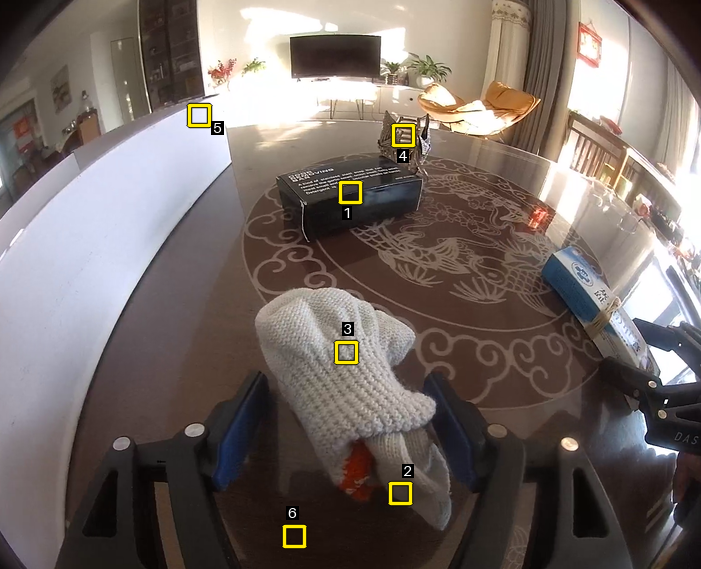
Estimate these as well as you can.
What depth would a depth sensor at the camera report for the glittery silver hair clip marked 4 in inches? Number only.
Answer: 8.9
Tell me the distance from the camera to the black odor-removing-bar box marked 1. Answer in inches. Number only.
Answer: 7.0
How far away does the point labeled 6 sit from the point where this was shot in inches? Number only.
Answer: 2.9
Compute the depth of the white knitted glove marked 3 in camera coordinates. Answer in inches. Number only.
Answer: 3.6
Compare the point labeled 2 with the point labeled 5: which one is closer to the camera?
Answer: point labeled 2
